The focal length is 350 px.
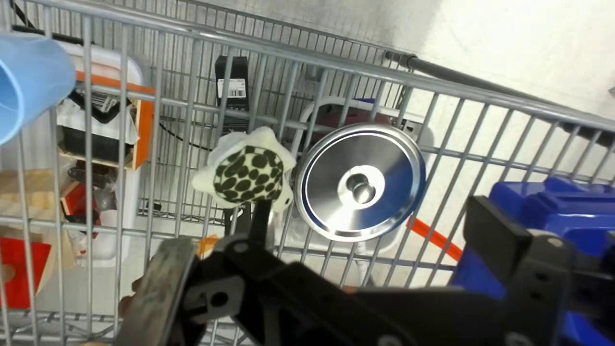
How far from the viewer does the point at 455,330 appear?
0.082 m

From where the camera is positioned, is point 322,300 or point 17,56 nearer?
point 322,300

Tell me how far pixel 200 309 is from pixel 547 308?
3.74 inches

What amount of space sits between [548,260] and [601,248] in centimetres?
13.0

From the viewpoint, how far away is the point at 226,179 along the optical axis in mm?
211

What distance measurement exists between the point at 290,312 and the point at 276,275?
0.035ft

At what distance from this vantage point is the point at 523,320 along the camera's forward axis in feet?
0.245

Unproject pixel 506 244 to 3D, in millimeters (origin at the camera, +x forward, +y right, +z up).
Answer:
(129, 72, -26)

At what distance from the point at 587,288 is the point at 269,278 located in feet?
0.334

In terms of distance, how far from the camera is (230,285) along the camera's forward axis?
11.2cm

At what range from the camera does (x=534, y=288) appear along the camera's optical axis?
0.088m

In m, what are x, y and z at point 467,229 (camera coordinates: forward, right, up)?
(0.160, 0.072, -0.025)

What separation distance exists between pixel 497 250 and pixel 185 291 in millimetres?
113

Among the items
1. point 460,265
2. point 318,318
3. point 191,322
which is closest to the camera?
point 318,318

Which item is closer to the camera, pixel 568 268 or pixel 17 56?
pixel 568 268

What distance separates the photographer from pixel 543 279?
9.1 cm

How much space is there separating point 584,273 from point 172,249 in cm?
13.0

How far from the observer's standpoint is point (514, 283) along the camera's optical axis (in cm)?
9.0

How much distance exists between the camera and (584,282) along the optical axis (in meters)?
0.112

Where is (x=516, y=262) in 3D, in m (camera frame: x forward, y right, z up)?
(0.126, 0.074, -0.031)

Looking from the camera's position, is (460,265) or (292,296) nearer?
(292,296)

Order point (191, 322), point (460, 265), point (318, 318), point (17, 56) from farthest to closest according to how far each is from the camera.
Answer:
point (460, 265), point (17, 56), point (191, 322), point (318, 318)

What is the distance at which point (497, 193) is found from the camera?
0.240 m
